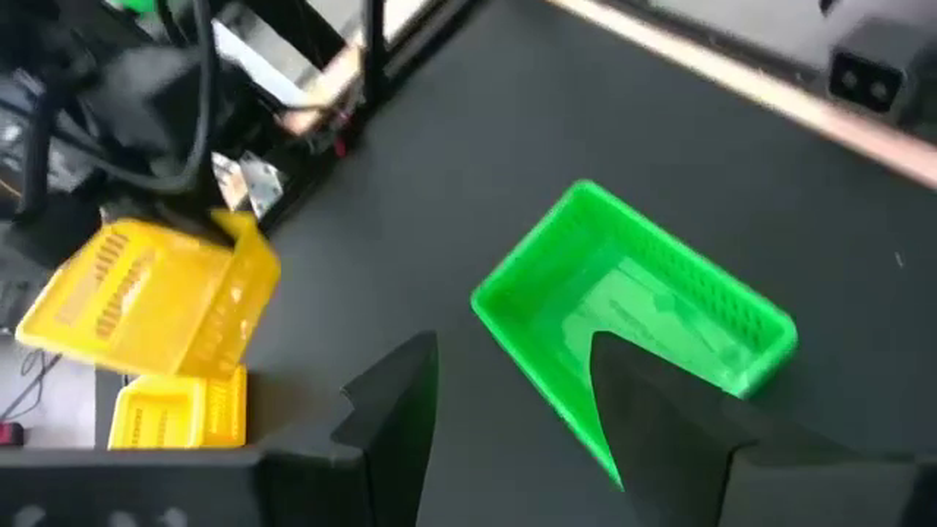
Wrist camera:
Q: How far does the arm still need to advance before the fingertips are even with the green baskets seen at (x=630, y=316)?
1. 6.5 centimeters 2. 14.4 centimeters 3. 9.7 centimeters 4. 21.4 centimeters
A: 4
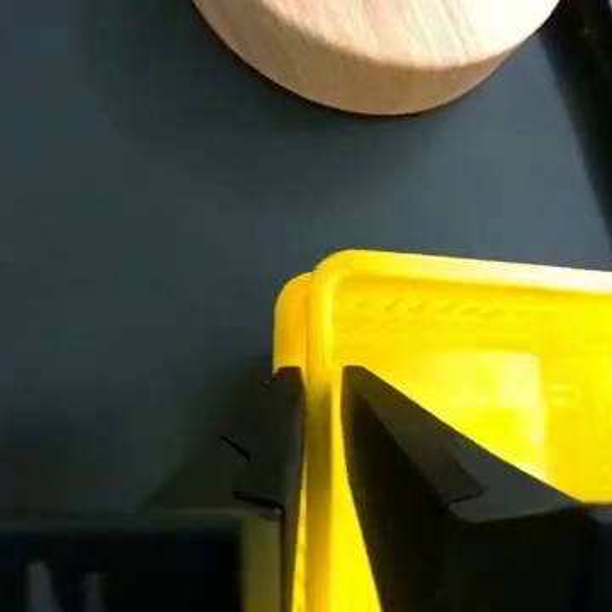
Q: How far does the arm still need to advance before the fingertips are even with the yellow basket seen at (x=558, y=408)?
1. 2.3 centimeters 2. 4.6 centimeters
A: 2
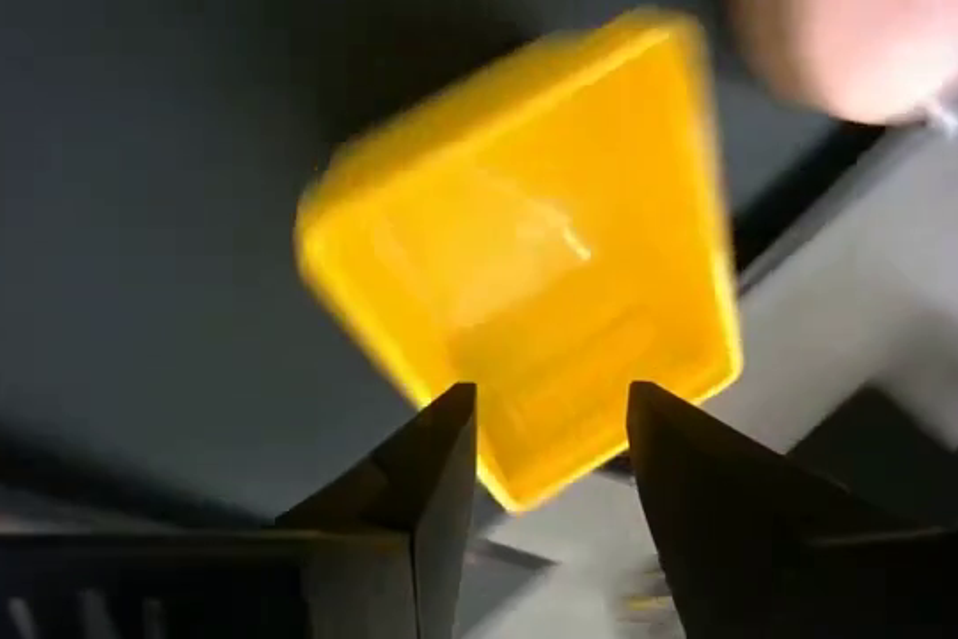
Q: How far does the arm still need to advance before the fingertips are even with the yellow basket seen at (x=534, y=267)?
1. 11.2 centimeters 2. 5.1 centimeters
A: 1
